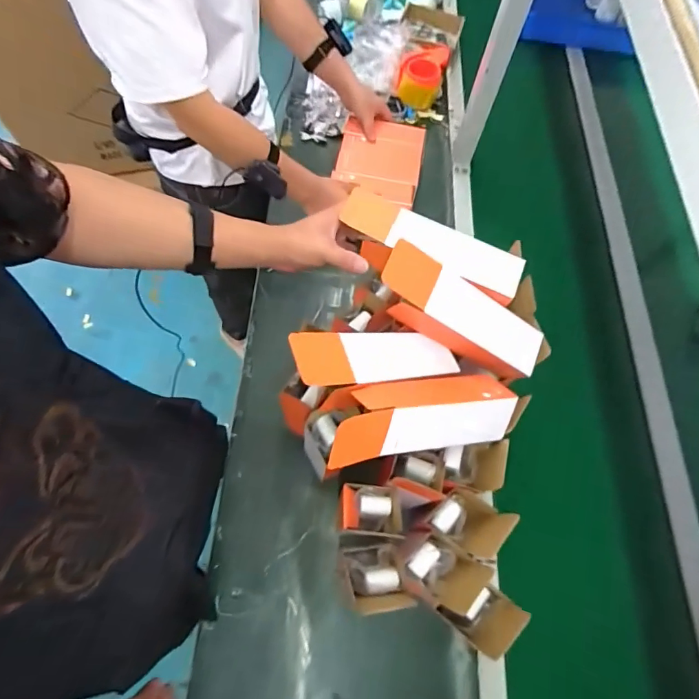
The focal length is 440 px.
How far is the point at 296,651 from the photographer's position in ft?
2.030

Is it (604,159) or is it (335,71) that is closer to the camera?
(335,71)

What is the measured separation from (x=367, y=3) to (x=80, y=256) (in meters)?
1.218

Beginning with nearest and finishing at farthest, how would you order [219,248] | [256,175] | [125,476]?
[125,476] < [219,248] < [256,175]

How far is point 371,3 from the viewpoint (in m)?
1.234

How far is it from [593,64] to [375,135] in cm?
67.8

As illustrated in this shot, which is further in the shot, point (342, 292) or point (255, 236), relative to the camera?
point (342, 292)

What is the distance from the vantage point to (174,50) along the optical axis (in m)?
0.587

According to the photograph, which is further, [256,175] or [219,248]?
[256,175]

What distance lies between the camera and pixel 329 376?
0.456 metres

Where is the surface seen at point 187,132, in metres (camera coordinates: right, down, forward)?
(-0.249, -0.333, 0.678)

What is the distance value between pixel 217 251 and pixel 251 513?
0.422 meters

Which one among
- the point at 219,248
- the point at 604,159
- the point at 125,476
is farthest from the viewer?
the point at 604,159

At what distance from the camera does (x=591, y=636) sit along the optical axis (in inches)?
36.22

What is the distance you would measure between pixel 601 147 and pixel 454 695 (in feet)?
3.762

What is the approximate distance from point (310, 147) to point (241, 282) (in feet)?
1.301

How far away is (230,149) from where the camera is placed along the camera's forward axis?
67.9 cm

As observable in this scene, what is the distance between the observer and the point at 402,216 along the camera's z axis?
22.66 inches

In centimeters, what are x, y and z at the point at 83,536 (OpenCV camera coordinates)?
(-18.4, 13.0, 30.5)

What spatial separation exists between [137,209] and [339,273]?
1.645 feet

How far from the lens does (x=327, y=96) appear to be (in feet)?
3.515

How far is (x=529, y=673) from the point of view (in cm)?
92.0

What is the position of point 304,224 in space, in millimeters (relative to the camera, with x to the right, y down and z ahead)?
(-56, -156, 553)
